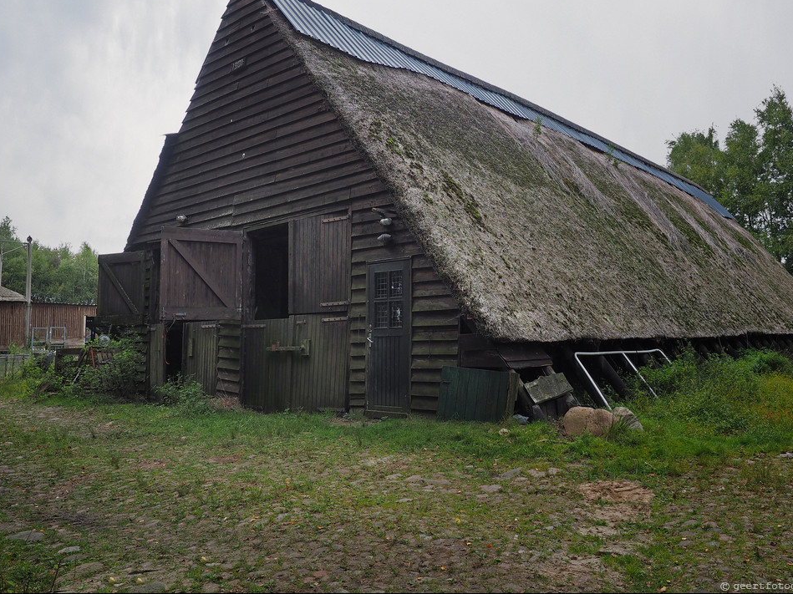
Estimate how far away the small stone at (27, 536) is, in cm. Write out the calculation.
Endpoints: (7, 536), (44, 536)
Physical size ~ 29.9 cm
Size in the image = 44 - 7 = 37 px
Focal length ~ 650 px
Distance from the camera = focal length * physical size / size in the image = 650 * 29.9 / 37 = 525.3 cm
